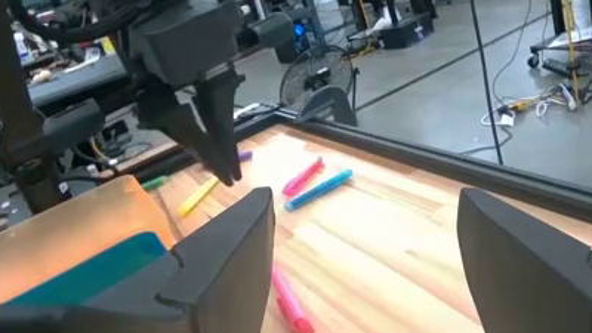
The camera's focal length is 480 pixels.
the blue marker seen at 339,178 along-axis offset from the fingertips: 39.7 centimeters
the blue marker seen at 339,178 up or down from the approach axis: down
